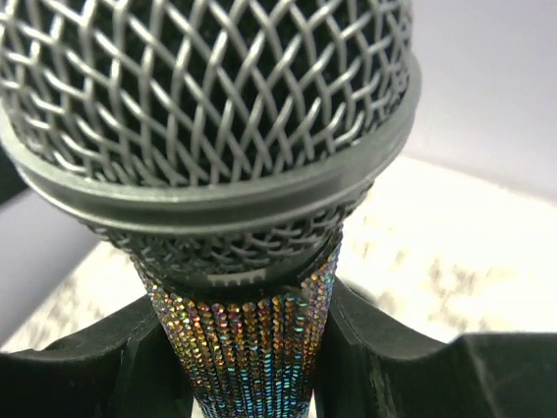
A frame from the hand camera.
point (x=460, y=178) distance from lens: 616mm
viewer distance to point (x=547, y=203): 553mm
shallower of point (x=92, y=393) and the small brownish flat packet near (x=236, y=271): Can't see any small brownish flat packet
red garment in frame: No
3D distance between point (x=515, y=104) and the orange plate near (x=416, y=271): Orange plate not visible
can see the handle: Yes
